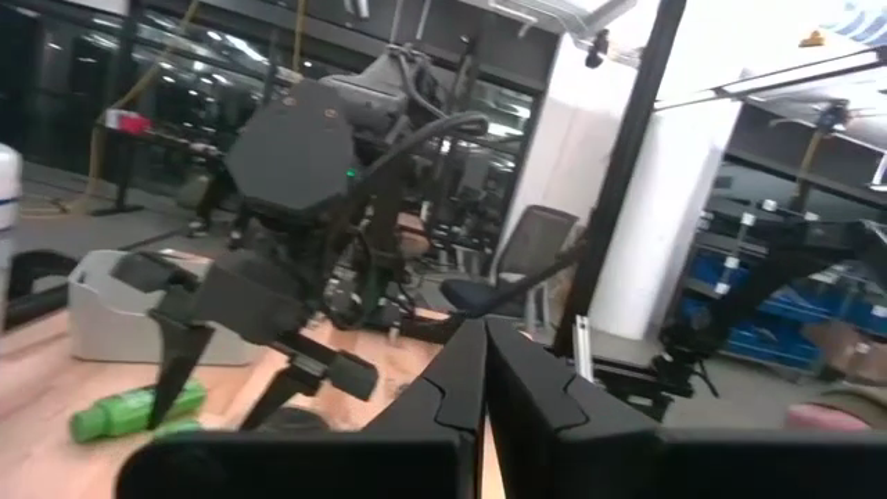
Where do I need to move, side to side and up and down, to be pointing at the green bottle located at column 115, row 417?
left by 27.7 centimeters, then down by 19.1 centimeters
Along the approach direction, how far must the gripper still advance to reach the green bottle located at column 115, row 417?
19.4 centimeters
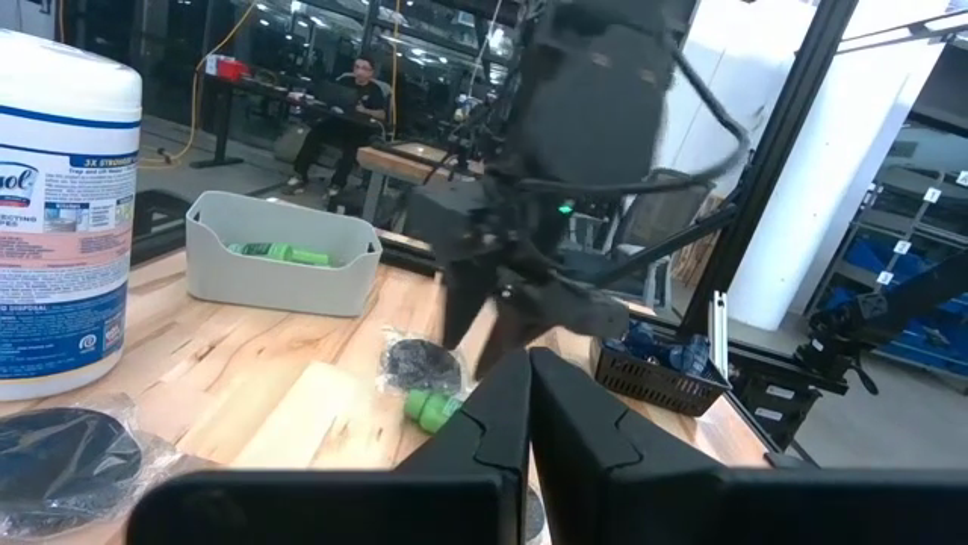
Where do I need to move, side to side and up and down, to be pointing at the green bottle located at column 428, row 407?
left by 5.9 centimeters, then down by 18.1 centimeters
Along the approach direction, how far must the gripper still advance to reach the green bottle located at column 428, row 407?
24.3 centimeters
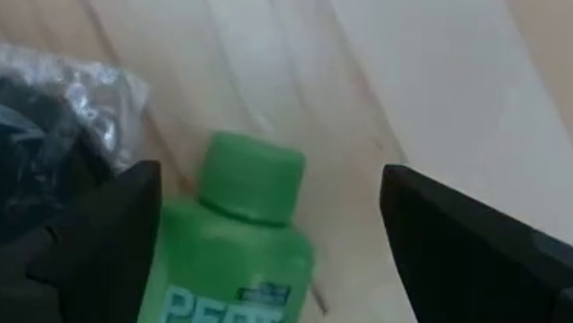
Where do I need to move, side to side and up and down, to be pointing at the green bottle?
left by 0.9 centimeters, then down by 1.3 centimeters
